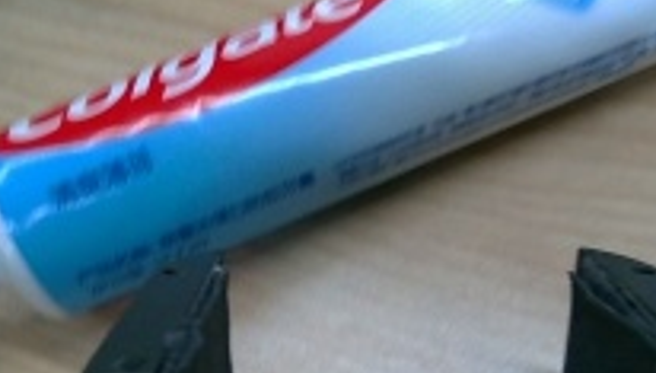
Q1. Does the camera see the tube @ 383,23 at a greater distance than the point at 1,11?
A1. no

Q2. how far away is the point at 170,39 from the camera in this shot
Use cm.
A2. 18.8

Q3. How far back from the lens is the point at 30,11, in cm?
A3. 20.6

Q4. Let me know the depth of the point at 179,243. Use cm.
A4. 12.7

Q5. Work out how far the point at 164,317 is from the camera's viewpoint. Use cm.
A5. 8.1

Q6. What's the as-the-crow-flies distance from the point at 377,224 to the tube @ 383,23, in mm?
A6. 40

